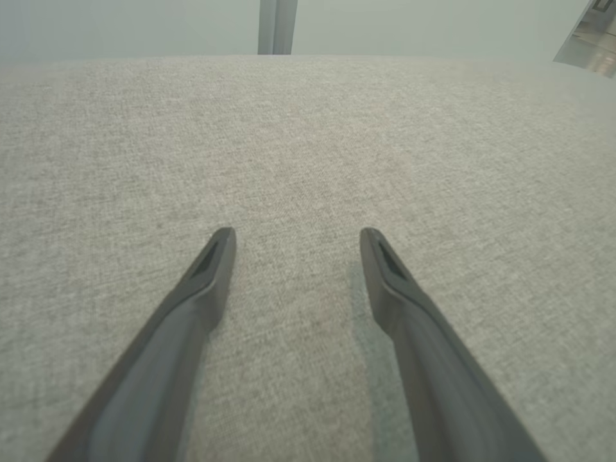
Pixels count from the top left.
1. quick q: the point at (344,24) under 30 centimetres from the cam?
no
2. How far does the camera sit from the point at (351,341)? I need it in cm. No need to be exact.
9
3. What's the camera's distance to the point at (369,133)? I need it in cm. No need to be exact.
17
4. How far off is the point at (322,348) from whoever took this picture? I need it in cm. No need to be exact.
9
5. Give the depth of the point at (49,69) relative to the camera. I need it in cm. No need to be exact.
18
